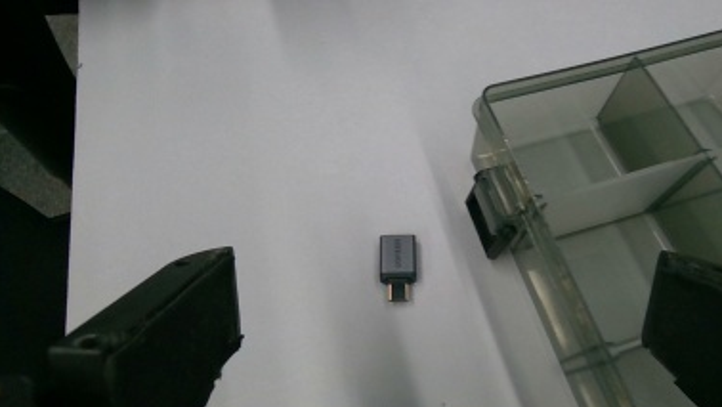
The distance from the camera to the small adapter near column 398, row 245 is 0.16 metres.
